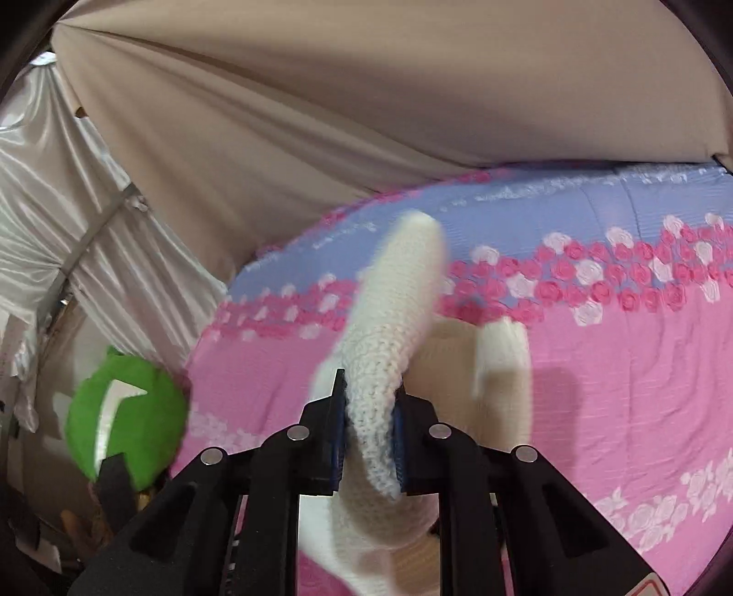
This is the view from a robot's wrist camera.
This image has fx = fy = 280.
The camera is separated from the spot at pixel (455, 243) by 34.2cm.
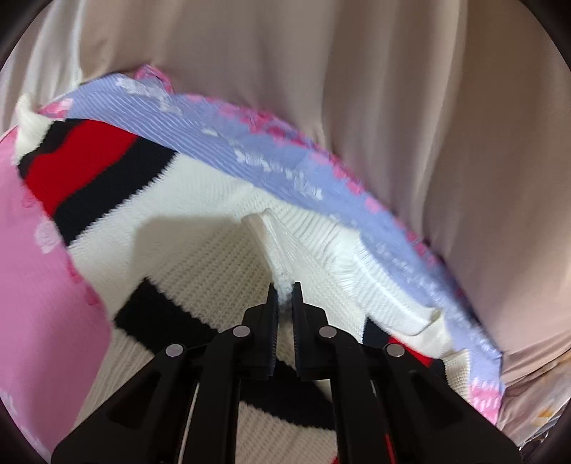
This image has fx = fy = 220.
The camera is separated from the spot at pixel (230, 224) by 18.6cm.
